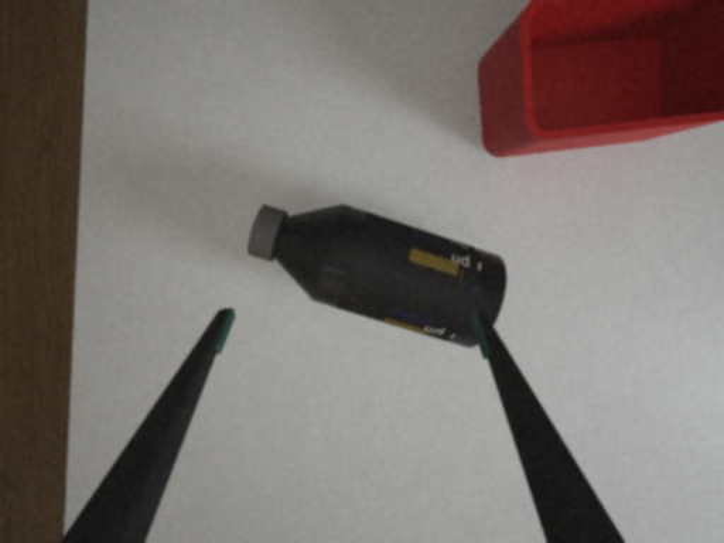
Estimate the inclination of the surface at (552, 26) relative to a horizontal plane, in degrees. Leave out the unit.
90
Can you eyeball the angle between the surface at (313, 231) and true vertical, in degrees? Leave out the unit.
50
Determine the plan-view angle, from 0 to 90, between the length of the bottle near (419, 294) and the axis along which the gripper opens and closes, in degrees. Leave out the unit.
17
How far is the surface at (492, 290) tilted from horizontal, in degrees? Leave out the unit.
20
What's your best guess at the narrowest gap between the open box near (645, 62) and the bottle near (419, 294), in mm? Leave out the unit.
60
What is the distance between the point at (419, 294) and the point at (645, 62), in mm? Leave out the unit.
210
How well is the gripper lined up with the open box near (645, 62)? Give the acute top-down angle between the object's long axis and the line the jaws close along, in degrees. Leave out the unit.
8
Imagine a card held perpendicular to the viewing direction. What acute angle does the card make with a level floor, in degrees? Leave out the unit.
9
